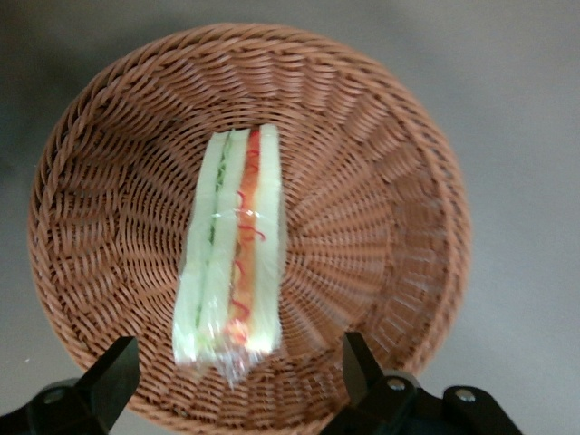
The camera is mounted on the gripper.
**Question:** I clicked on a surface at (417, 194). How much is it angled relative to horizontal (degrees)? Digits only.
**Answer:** 62

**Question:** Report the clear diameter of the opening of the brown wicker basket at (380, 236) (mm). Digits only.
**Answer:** 275

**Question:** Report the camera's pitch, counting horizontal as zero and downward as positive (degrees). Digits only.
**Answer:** 79

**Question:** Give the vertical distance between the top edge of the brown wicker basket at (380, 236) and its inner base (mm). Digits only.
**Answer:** 47

